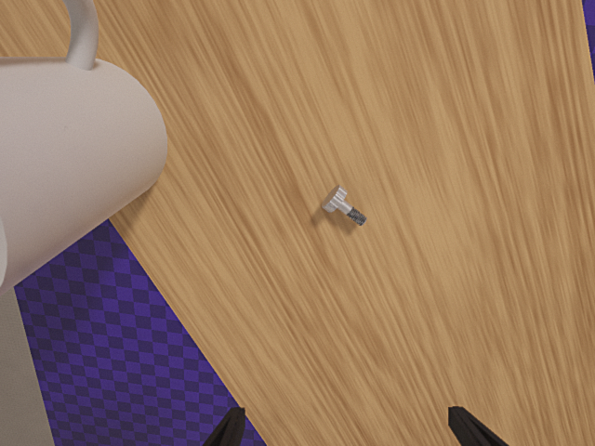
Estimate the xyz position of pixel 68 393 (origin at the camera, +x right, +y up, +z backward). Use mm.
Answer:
(-171, -127, -278)

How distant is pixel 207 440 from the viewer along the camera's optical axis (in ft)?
0.300

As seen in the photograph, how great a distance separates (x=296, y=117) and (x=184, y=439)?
10.13 inches

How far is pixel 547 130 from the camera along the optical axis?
17.5 centimetres

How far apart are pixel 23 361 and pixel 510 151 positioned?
181.0cm

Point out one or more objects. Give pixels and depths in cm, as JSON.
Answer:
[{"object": "mug", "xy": [70, 147], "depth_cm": 12.2}, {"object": "bolt", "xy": [344, 205], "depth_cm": 18.9}]

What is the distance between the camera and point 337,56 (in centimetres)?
17.0

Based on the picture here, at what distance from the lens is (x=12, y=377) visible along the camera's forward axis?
4.876 feet

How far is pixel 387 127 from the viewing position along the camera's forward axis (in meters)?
0.181

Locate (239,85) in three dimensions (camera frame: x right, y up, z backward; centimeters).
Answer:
(-2.8, 6.6, -17.9)

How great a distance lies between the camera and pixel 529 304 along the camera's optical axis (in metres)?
0.214

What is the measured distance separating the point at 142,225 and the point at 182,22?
10.9cm

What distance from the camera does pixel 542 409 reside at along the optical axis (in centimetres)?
24.5

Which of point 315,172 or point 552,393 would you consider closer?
point 315,172

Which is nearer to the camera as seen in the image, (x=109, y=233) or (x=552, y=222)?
(x=552, y=222)

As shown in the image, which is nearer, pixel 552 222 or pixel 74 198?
pixel 74 198

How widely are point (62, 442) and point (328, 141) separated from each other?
322 millimetres

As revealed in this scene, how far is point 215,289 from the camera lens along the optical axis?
228 mm
